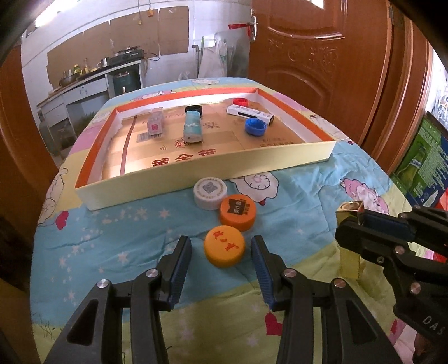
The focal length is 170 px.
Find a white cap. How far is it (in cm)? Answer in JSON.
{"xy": [211, 192], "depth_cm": 14.6}
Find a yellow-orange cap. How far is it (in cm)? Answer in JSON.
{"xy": [224, 250], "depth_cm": 11.3}
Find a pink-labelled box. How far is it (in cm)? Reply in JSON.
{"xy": [154, 127], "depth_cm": 21.1}
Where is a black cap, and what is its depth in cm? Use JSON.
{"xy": [193, 108], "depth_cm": 26.9}
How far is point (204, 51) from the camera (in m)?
1.203
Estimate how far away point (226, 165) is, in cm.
15.6
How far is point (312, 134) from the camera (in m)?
0.216
